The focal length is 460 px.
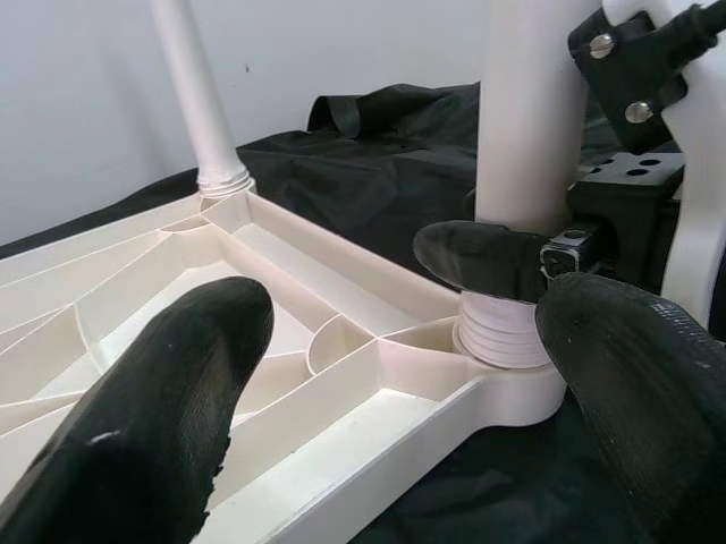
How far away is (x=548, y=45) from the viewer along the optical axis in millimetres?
138

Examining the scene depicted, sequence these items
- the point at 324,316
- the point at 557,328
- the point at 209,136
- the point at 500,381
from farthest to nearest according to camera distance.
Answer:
1. the point at 209,136
2. the point at 324,316
3. the point at 500,381
4. the point at 557,328

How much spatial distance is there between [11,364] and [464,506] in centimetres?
26.7

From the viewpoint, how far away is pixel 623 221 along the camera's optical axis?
0.137 meters

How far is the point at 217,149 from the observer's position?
418 mm

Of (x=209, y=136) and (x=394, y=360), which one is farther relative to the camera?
(x=209, y=136)

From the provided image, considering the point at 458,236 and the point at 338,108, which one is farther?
the point at 338,108

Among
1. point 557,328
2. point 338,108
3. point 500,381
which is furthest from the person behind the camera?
point 338,108

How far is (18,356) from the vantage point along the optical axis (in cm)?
27.4

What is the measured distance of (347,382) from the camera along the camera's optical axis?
210 millimetres

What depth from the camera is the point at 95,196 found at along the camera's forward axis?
567 mm

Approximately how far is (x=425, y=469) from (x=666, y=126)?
0.148m

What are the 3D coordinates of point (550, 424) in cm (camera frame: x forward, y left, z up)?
(20.1, -8.2, -6.8)

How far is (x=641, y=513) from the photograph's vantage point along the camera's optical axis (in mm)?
70

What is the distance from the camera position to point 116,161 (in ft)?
1.875

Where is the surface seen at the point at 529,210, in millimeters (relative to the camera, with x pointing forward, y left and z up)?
(165, -59, 22)

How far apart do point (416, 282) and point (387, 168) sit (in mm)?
192

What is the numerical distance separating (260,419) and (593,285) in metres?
0.144

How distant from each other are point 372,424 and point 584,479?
3.50 inches

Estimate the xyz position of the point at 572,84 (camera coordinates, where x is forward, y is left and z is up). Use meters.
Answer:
(0.144, -0.065, 0.059)

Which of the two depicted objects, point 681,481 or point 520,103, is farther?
point 520,103

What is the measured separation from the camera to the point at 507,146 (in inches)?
6.29

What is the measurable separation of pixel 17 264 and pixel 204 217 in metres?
0.152
